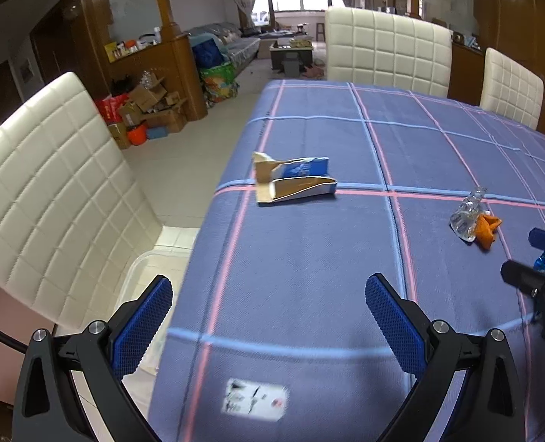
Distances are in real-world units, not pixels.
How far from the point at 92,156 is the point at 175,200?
42.13 inches

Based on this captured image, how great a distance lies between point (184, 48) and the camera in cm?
159.1

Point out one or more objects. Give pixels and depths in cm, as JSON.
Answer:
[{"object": "torn blue-and-tan cardboard box", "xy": [292, 178], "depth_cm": 22.9}, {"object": "blue plaid tablecloth", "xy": [307, 274], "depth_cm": 19.0}]

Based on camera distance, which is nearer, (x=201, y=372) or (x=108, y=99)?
(x=201, y=372)

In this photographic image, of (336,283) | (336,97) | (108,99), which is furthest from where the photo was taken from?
(108,99)

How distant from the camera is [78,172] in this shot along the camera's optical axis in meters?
0.34

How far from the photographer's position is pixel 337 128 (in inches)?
13.02

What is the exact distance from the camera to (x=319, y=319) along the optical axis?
0.17 meters

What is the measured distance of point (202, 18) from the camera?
3.08m

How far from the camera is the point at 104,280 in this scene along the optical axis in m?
0.42

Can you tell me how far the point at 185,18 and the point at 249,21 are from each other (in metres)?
2.30

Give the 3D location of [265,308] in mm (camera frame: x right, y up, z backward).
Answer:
(-5, -68, -175)

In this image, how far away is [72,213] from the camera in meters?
0.34

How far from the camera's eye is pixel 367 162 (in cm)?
27.5

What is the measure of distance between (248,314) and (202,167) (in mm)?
1562

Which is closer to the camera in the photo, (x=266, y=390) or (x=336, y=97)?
(x=266, y=390)

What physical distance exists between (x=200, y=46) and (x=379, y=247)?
2.75 metres

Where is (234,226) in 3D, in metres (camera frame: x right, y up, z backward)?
(-0.037, -0.006, -0.229)
